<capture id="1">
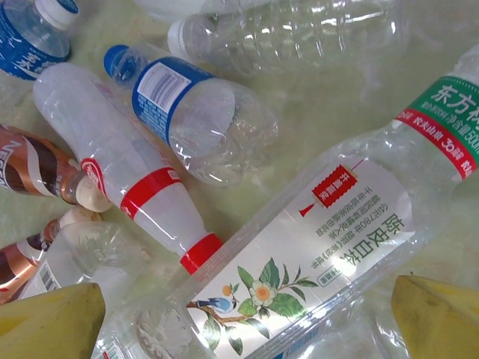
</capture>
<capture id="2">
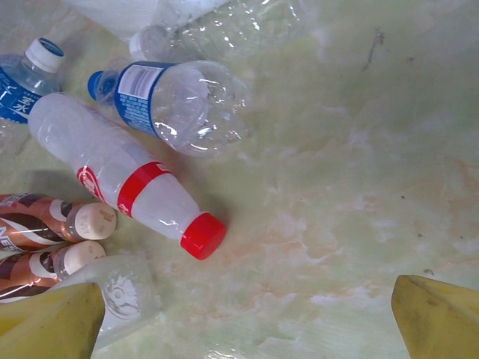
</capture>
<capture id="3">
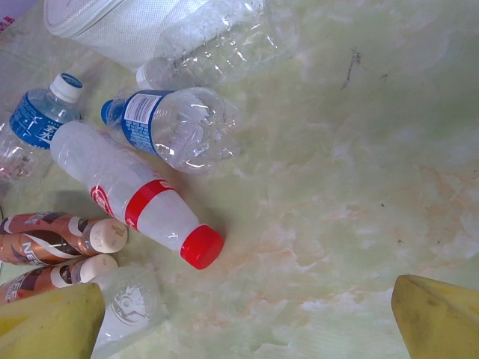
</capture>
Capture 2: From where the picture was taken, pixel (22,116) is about 12 inches away.
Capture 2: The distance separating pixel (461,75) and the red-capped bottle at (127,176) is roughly 9 inches.
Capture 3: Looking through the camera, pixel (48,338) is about 3 inches away.
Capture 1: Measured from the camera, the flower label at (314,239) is 5 inches away.
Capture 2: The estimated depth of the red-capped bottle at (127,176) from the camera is 8 inches.
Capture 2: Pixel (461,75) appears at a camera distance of 6 inches.
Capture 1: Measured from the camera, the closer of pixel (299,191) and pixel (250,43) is pixel (299,191).
